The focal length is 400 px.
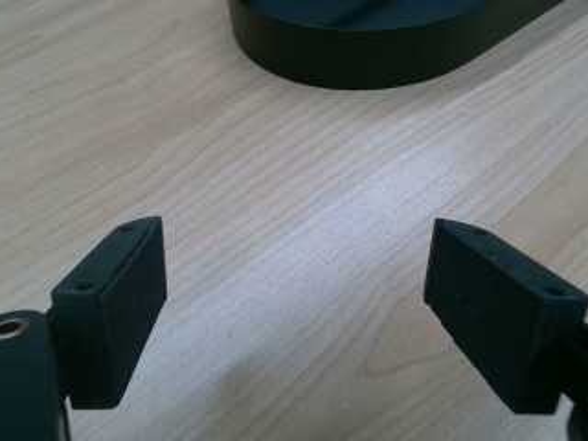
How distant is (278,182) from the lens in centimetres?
16.6

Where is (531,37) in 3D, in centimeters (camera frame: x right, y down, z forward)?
(11.6, -9.0, 20.7)

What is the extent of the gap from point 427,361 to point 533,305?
0.061 m

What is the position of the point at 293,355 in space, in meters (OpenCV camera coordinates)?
(-0.001, 0.043, 0.127)

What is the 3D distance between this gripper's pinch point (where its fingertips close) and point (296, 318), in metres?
0.032

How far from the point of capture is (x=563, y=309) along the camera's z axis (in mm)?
69

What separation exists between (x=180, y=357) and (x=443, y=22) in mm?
169

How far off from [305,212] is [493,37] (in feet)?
0.427

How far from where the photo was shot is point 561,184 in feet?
0.516

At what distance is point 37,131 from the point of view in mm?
194

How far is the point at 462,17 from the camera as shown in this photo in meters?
0.175

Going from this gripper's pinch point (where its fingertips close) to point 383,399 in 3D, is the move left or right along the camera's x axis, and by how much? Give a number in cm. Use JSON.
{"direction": "right", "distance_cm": 2.7}

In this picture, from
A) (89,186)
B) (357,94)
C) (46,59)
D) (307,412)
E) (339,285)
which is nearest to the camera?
(307,412)

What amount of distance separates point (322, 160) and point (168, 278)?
7.9 centimetres

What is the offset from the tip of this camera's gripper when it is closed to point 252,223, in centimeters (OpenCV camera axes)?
(-1.5, -0.7, 4.1)

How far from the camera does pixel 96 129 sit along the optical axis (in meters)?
0.191

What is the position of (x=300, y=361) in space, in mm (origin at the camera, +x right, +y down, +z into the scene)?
(2, 44, 126)

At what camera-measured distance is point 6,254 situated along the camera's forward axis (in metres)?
0.153

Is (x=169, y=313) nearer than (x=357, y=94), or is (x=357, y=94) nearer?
(x=169, y=313)

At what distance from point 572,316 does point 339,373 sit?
0.070 meters

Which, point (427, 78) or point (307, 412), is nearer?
point (307, 412)

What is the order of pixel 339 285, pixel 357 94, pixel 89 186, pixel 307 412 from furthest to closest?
pixel 357 94 > pixel 89 186 > pixel 339 285 > pixel 307 412

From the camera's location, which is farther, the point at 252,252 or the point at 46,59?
the point at 46,59

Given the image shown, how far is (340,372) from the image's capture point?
0.124 m

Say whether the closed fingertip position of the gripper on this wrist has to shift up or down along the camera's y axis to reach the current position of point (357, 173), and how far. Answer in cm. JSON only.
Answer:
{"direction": "up", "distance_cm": 2.7}

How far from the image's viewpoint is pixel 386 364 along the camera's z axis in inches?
4.89

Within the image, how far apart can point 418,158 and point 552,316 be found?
0.107 meters
